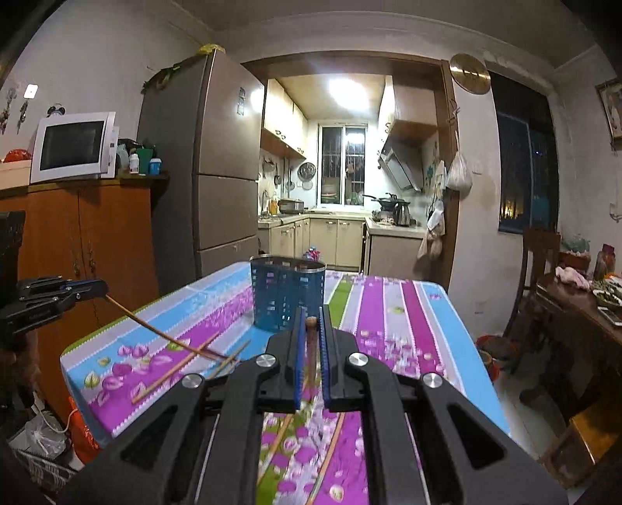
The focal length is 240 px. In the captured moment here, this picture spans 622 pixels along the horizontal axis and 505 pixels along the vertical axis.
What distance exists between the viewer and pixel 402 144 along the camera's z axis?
7.012 feet

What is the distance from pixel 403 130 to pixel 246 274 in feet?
6.005

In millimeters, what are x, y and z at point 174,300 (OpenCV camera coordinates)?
(-378, 118, 569)

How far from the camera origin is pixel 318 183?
3695mm

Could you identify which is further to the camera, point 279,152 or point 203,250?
point 279,152

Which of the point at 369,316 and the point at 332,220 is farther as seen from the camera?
the point at 332,220

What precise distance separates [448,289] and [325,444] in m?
1.558

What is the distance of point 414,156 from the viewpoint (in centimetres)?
214.3

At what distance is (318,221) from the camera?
3327mm

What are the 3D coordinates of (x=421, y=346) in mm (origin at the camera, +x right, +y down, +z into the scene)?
(214, 174, 408)

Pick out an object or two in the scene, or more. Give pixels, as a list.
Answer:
- brown chopstick (311,342)

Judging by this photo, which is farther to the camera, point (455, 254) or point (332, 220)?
point (332, 220)

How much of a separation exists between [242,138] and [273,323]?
1.155 m

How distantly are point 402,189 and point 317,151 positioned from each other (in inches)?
63.06

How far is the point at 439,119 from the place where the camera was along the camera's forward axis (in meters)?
1.410

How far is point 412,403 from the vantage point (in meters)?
0.059

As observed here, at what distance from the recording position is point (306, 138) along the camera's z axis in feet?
11.160

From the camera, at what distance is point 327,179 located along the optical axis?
12.079ft
